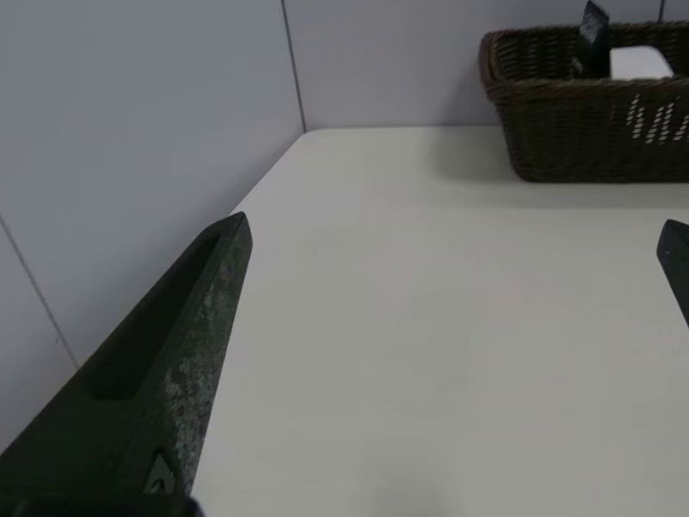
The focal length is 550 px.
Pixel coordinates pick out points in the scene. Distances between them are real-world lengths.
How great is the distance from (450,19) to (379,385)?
43.6 centimetres

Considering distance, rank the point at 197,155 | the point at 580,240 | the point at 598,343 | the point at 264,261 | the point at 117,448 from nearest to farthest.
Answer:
the point at 117,448
the point at 598,343
the point at 580,240
the point at 264,261
the point at 197,155

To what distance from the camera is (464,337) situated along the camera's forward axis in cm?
32.2

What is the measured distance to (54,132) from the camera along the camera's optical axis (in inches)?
13.87

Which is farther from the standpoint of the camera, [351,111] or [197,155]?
[351,111]

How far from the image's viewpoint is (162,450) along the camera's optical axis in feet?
0.261

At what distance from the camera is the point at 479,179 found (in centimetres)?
50.1

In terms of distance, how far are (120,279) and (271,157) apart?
0.249m

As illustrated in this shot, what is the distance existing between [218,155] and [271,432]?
0.309 meters

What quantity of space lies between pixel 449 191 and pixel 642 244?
17.3 cm

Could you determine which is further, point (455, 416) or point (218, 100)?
point (218, 100)

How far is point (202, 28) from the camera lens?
480mm

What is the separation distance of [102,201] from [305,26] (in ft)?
1.112

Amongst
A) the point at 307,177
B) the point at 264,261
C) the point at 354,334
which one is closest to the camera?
the point at 354,334

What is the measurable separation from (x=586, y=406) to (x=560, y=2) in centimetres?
44.5

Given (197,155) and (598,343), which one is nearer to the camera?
(598,343)

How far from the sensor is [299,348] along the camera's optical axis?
33.9 centimetres

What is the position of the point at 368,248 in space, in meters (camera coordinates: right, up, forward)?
(0.019, 0.008, 0.425)

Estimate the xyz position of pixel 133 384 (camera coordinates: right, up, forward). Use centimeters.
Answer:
(-2.9, -1.8, 8.2)

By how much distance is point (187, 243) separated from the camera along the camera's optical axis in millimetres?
487

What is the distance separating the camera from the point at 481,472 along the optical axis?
0.244 m

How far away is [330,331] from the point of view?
1.139ft

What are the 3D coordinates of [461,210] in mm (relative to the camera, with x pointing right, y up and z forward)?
(99, 40, 454)
